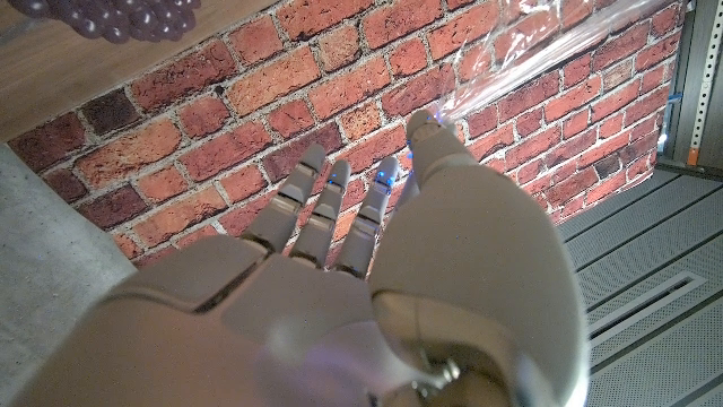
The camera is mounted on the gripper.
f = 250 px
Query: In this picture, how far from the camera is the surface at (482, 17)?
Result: Its depth is about 0.557 metres.
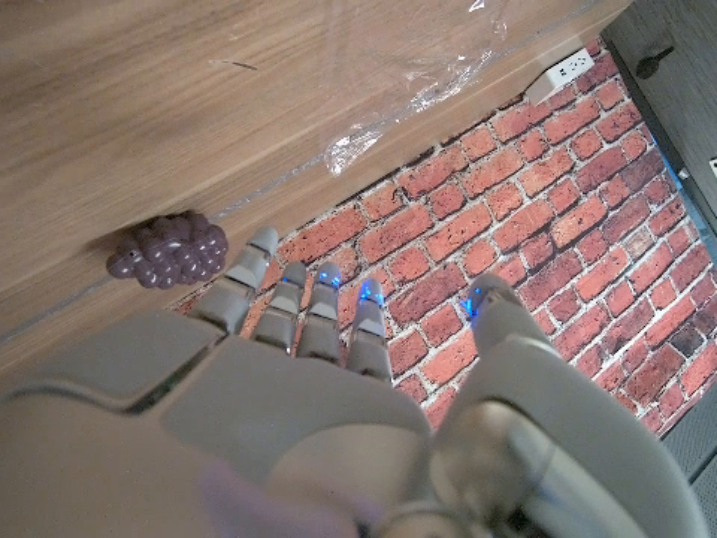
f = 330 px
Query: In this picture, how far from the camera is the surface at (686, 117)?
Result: Its depth is about 1.678 metres.
